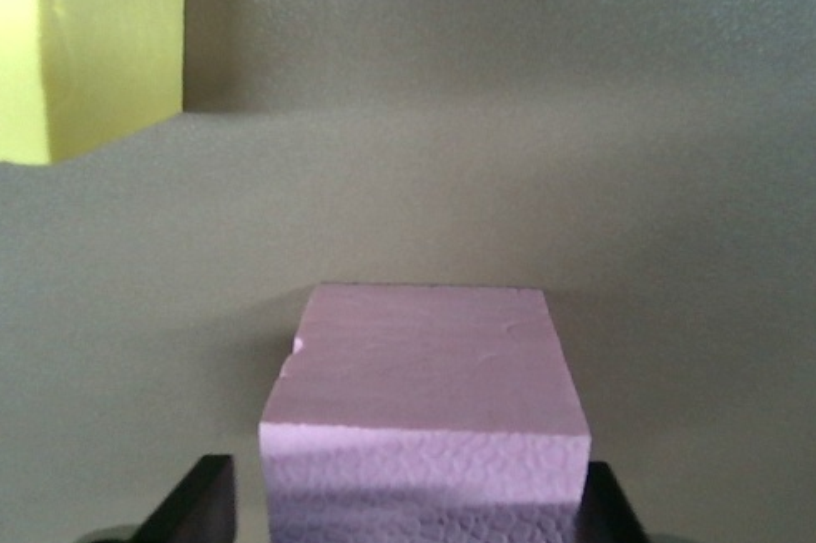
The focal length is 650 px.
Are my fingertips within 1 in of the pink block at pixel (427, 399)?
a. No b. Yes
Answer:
a
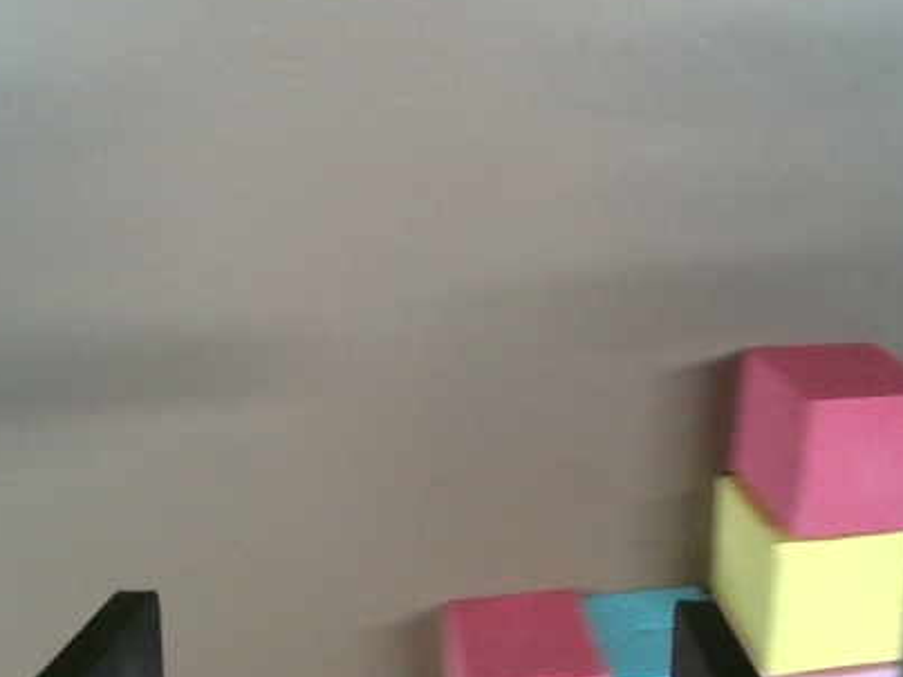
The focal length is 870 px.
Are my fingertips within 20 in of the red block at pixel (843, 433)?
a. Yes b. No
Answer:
a
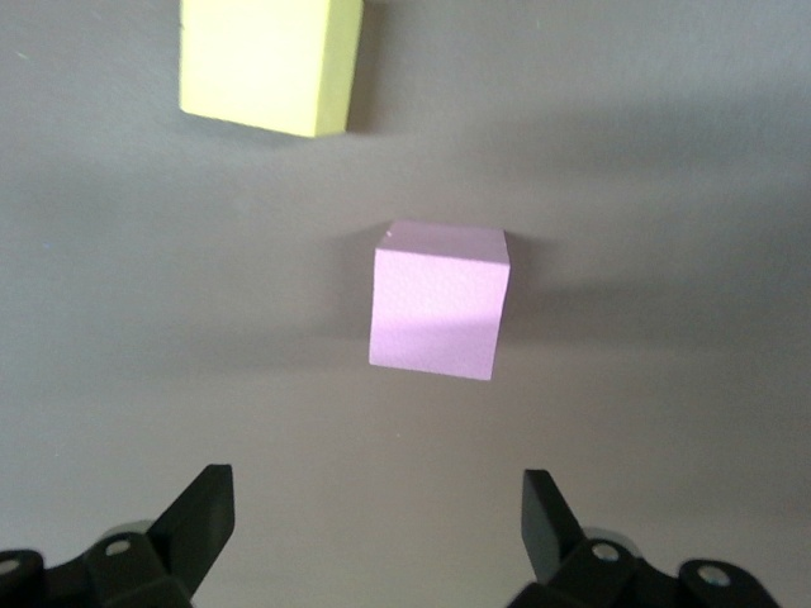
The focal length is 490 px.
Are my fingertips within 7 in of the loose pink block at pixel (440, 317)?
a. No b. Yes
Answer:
b
